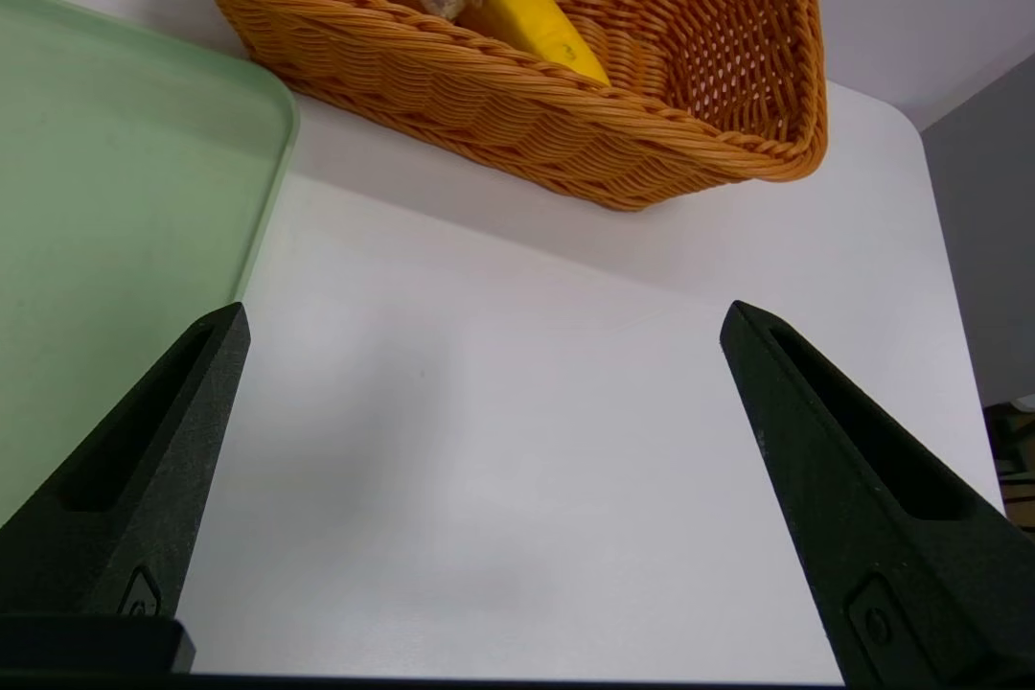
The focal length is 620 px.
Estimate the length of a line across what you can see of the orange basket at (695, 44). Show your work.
True size ≈ 22.4 cm
Edges: (334, 104), (825, 104)
Size in the image = 825 - 334 = 491 px
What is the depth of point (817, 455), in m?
0.086
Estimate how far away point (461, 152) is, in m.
0.316
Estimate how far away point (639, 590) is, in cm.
25.7
